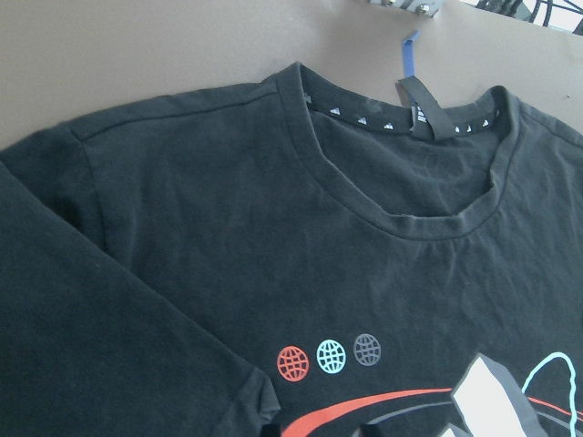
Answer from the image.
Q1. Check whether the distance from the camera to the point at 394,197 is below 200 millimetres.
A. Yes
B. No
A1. B

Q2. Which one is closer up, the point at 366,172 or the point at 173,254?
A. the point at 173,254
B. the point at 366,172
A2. A

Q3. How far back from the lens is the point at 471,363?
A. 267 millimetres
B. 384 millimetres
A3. A

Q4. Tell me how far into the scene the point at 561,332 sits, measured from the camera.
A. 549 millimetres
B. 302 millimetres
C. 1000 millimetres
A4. B

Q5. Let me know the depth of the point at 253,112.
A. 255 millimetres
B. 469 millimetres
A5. A

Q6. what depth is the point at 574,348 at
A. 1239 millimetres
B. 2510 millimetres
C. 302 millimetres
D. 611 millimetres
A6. C

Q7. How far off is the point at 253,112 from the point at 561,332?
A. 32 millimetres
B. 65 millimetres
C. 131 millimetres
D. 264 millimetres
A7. D

